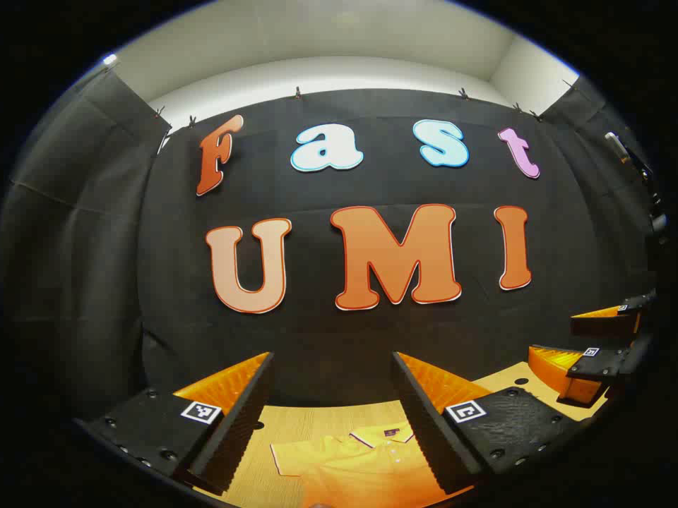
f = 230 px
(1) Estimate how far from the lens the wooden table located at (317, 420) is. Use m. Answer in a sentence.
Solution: The camera depth at the wooden table located at (317, 420) is 0.498 meters.
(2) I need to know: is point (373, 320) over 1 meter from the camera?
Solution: No
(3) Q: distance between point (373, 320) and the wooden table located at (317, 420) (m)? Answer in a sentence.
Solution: Point (373, 320) and the wooden table located at (317, 420) sit about 0.401 meters from each other.
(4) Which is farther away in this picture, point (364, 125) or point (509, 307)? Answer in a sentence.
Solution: Comparing point (509, 307) and point (364, 125), the more distant object is point (364, 125).
